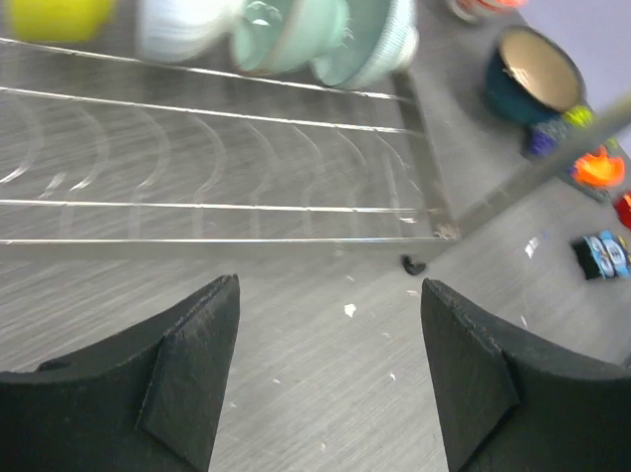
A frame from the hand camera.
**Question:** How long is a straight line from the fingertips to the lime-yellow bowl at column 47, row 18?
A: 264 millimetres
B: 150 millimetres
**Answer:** A

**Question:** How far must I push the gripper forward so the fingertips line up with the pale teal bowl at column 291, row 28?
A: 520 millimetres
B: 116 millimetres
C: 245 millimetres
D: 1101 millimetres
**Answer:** C

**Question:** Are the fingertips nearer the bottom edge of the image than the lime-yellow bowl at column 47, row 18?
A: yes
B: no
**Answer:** A

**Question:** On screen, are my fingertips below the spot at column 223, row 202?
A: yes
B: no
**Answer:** A

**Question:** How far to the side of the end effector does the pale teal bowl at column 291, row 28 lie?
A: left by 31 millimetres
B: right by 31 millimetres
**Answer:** A

